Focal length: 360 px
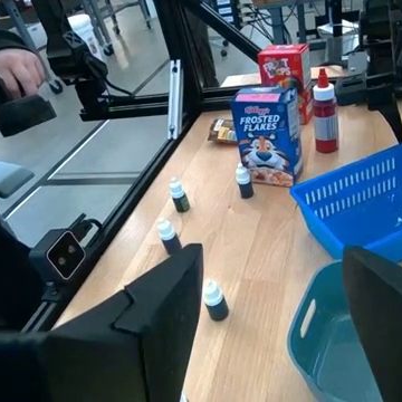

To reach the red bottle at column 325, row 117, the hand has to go right.
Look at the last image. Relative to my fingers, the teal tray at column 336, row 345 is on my right.
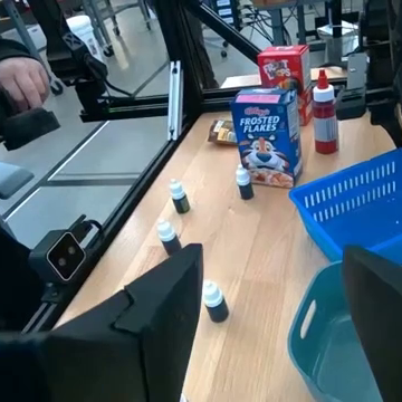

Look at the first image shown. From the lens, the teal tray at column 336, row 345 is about 30 centimetres away.
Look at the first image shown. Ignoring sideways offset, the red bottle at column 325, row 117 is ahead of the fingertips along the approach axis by 41 centimetres.
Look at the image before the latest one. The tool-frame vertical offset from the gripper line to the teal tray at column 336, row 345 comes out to 16 centimetres down.
